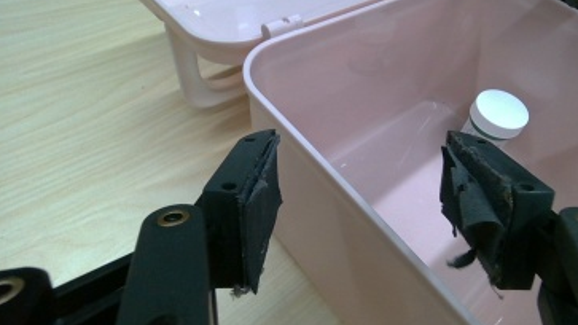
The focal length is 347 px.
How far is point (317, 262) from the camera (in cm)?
18.8
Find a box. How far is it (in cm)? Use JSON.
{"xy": [554, 53], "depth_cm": 24.5}
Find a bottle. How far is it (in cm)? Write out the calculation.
Pixel: (499, 113)
Endpoints: (473, 104), (522, 127)
Size in the image = sqrt((522 - 473)^2 + (127 - 104)^2) = 54 px
Actual size ≈ 3.8 cm
Depth = focal length * actual size / size in the image = 347 * 3.8 / 54 = 24.4 cm
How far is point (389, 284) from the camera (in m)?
0.114
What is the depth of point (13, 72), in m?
0.291
